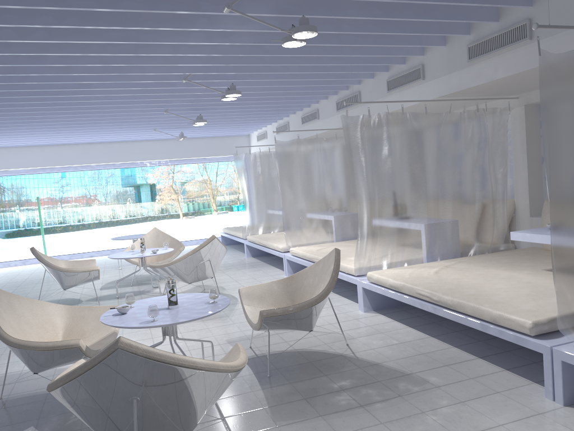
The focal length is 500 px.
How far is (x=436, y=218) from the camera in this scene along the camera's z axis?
5.05m

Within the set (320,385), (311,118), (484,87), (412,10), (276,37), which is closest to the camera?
(320,385)

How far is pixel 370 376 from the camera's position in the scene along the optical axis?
3189mm

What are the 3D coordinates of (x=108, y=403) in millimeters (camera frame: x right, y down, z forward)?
(-724, 762, 2015)

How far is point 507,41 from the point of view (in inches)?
158

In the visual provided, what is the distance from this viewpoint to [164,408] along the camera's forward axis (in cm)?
207

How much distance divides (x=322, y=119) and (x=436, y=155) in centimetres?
294

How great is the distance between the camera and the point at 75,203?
480 inches

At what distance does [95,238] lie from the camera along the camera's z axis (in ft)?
40.6

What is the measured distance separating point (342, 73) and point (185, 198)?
7953 mm

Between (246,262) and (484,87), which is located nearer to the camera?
(484,87)

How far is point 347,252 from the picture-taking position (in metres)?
5.86

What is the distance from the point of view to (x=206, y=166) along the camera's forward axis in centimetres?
1321

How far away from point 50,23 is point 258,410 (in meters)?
2.83

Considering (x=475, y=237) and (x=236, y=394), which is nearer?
(x=236, y=394)

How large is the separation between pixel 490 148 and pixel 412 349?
2.66 meters

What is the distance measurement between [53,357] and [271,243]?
15.2 ft

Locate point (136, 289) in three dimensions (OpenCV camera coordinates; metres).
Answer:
(-2.04, 1.01, 6.74)

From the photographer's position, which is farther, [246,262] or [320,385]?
[246,262]

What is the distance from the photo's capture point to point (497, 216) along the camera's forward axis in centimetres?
530

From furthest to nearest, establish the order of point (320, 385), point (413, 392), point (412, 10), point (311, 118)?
point (311, 118) → point (412, 10) → point (320, 385) → point (413, 392)

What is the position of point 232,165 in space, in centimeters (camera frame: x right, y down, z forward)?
(-146, -136, 1344)

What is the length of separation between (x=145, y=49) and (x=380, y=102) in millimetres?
2181
